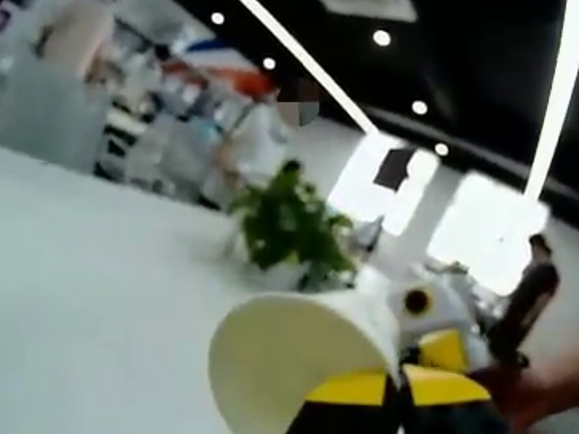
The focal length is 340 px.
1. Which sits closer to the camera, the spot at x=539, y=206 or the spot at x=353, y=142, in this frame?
the spot at x=539, y=206
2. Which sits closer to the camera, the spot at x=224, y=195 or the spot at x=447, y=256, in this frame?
the spot at x=224, y=195
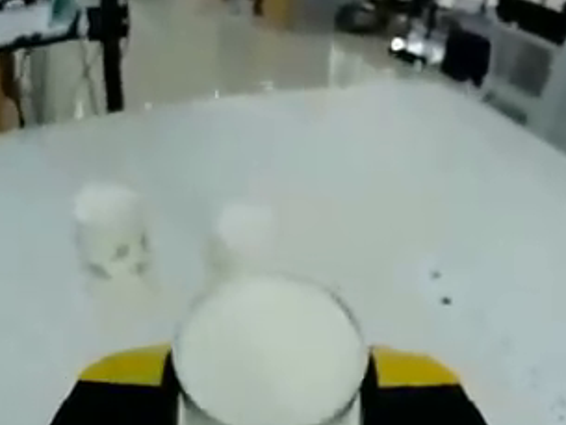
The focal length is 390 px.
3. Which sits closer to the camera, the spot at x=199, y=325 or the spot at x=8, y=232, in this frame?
the spot at x=199, y=325
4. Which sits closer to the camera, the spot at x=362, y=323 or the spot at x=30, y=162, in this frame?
the spot at x=362, y=323
